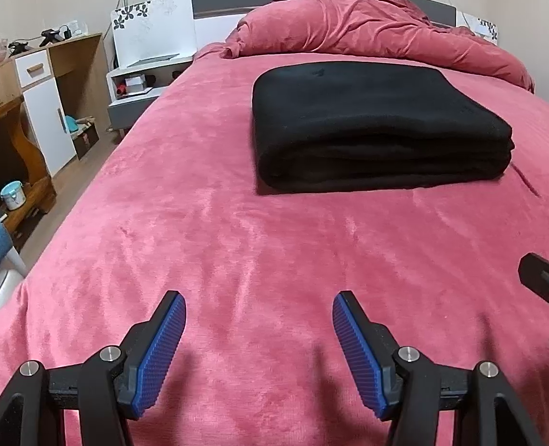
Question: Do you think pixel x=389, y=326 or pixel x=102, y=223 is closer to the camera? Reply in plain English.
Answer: Comparing pixel x=389, y=326 and pixel x=102, y=223, the smaller distance from the camera belongs to pixel x=389, y=326.

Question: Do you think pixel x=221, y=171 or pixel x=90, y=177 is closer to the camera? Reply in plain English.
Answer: Comparing pixel x=221, y=171 and pixel x=90, y=177, the smaller distance from the camera belongs to pixel x=221, y=171.

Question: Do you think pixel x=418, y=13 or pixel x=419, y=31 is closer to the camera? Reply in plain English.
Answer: Comparing pixel x=418, y=13 and pixel x=419, y=31, the smaller distance from the camera belongs to pixel x=419, y=31.

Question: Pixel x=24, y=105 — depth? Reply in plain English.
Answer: Pixel x=24, y=105 lies at roughly 918 mm from the camera.

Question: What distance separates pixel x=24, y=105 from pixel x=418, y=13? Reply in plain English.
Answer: distance from pixel x=24, y=105 to pixel x=418, y=13 is roughly 2523 mm

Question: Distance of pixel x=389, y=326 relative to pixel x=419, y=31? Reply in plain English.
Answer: A straight line from pixel x=419, y=31 to pixel x=389, y=326 would be 1419 mm long.

